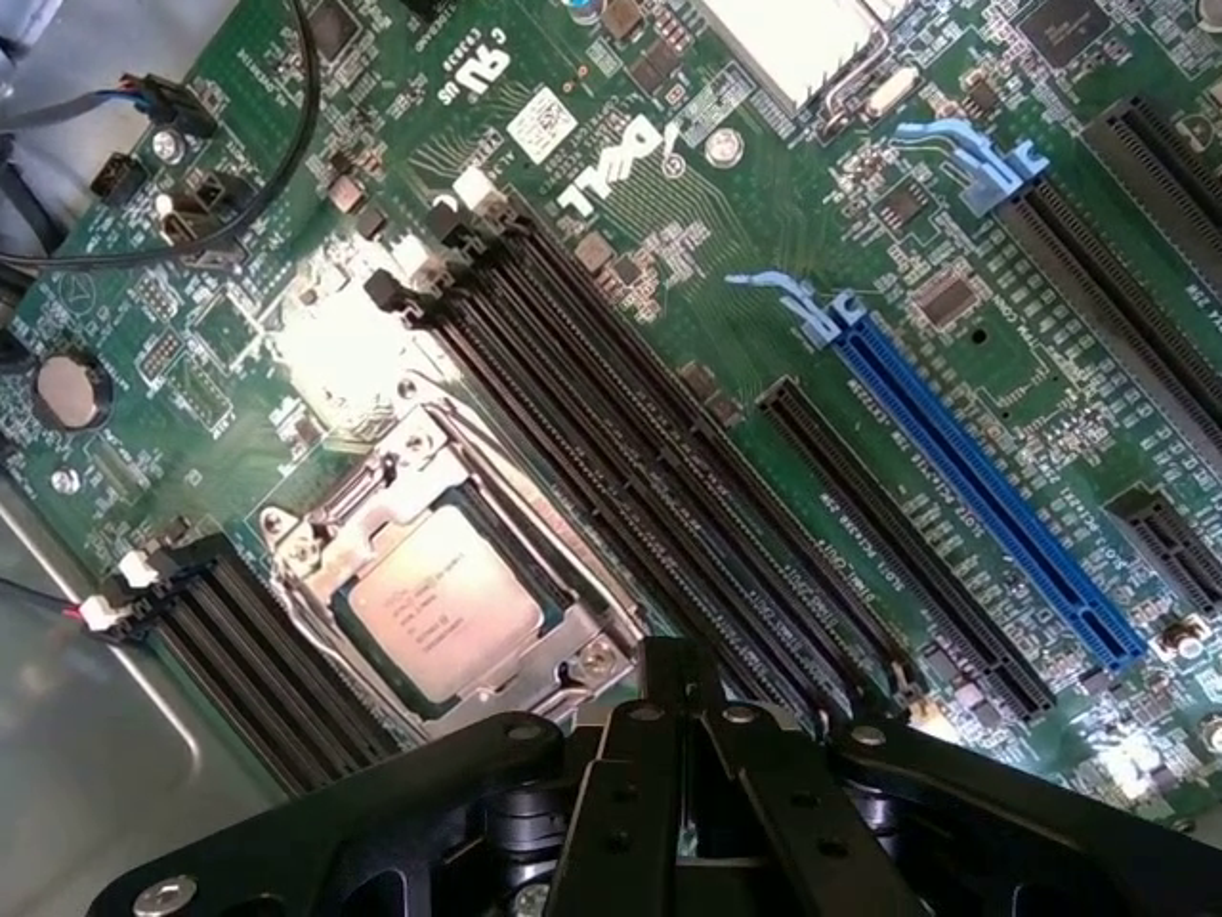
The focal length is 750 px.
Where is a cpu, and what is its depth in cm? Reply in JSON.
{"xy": [443, 606], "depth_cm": 18.7}
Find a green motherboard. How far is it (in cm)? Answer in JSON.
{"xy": [764, 211], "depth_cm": 16.1}
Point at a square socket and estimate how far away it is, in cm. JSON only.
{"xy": [354, 514], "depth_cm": 19.1}
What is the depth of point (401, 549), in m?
0.188
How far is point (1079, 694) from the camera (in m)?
0.164
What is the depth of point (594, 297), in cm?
16.8
